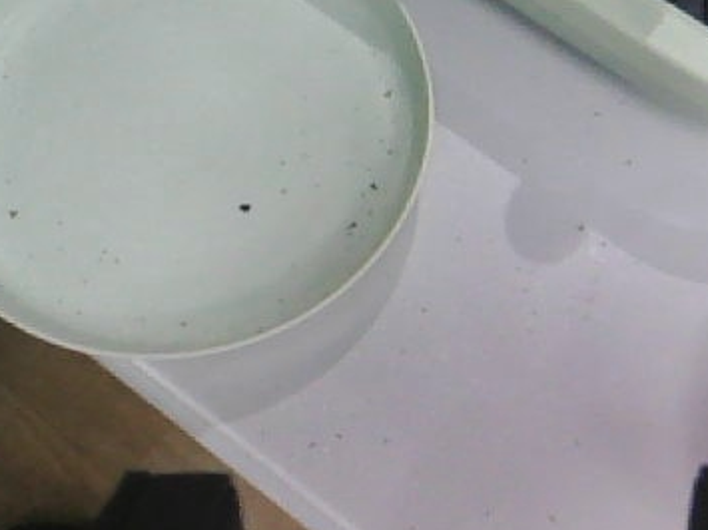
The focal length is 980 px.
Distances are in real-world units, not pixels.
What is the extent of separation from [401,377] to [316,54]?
130 mm

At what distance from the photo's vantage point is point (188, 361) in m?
0.353

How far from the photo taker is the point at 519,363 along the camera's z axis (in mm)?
342

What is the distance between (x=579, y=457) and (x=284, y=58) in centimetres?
18.6

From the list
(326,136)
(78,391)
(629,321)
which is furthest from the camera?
(78,391)

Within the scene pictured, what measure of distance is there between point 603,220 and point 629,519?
10.8cm

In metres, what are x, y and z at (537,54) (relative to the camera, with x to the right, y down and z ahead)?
(0.072, -0.082, 0.381)

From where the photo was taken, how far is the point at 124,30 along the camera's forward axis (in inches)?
15.46

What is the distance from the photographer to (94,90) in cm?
38.6

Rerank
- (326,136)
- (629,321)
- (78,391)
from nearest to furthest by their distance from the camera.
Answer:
(629,321), (326,136), (78,391)

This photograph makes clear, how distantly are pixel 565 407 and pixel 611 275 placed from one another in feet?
0.170

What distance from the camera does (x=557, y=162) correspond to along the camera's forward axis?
366 millimetres

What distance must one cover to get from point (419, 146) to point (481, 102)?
0.131ft

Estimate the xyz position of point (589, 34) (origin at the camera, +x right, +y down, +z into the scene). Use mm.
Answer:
(80, -78, 328)

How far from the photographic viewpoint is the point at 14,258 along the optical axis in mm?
365

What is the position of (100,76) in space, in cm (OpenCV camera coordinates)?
(-9.6, -7.2, 38.7)

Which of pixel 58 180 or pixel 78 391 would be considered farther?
pixel 78 391

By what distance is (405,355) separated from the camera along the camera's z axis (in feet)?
1.135

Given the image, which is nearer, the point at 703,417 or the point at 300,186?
the point at 703,417

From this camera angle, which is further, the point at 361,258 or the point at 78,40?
the point at 78,40

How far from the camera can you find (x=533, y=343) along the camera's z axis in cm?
34.4

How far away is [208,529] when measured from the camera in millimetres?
110

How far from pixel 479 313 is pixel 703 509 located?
246 millimetres
